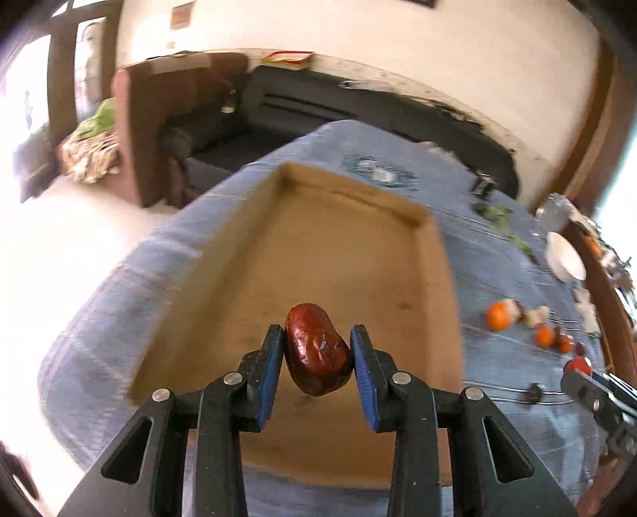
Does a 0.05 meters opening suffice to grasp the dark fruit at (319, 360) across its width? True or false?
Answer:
true
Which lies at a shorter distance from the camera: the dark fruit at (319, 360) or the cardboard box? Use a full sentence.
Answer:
Weighing the dark fruit at (319, 360) against the cardboard box for camera distance, the nearer is the dark fruit.
